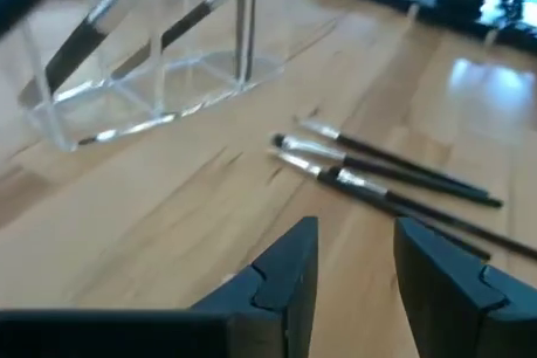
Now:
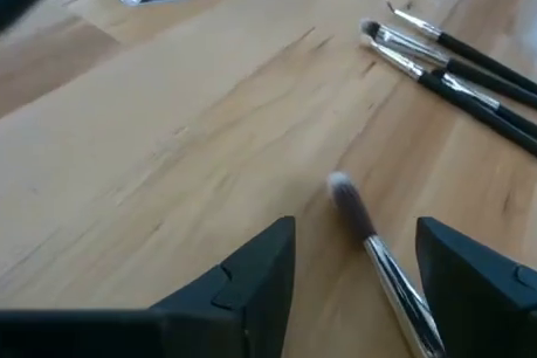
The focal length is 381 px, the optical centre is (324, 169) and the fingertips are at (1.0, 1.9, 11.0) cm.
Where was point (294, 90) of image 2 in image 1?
[206, 204]
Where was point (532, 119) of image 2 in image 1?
[418, 198]
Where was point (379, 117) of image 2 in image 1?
[282, 216]
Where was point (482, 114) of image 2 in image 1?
[374, 200]
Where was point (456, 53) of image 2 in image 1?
[353, 149]
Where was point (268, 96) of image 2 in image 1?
[183, 212]
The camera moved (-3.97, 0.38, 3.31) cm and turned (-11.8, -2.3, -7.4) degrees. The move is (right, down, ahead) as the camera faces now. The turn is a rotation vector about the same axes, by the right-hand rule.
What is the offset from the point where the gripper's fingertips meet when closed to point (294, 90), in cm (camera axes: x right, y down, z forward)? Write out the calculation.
In image 1: (206, 204)
Lens distortion: small
With the camera's turn undone = (206, 204) rotated by (11.8, 2.3, 7.4) degrees = (223, 111)
Parallax in x = 223 - 294 = -71 px
Pixels from centre = 223 - 324 = -101 px
Depth = (focal length × move right - pixels from centre × move ahead) / parallax = (381 × (-3.97) - (-101) × 3.31) / (-71) = (-1512.57 - (-334.31)) / (-71) = -1178.26 / (-71) = 16.6 cm
Right of the camera = (x - centre x) × depth / focal length = (294 - 324) × 16.6 / 381 = -1.3 cm
Down from the camera = (y - centre y) × depth / focal length = (90 - 169) × 16.6 / 381 = -3.4 cm
Offset = (right, down, depth) - fingertips = (-1.3, -3.4, 16.6) - (1.0, 1.9, 11.0) = (-2.3, -5.3, 5.6) cm
Between the fingers? no
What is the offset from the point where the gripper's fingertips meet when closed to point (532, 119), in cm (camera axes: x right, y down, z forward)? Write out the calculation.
In image 1: (418, 198)
Lens distortion: small
With the camera's turn undone = (418, 198) rotated by (11.8, 2.3, 7.4) degrees = (435, 132)
Parallax in x = 435 - 532 = -97 px
Pixels from centre = 435 - 324 = 111 px
Depth = (focal length × move right - pixels from centre × move ahead) / parallax = (381 × (-3.97) - 111 × 3.31) / (-97) = (-1512.57 - 367.41) / (-97) = -1879.98 / (-97) = 19.4 cm
Right of the camera = (x - centre x) × depth / focal length = (532 - 324) × 19.4 / 381 = 10.6 cm
Down from the camera = (y - centre y) × depth / focal length = (119 - 169) × 19.4 / 381 = -2.5 cm
Offset = (right, down, depth) - fingertips = (10.6, -2.5, 19.4) - (1.0, 1.9, 11.0) = (9.6, -4.4, 8.4) cm
Between the fingers? no
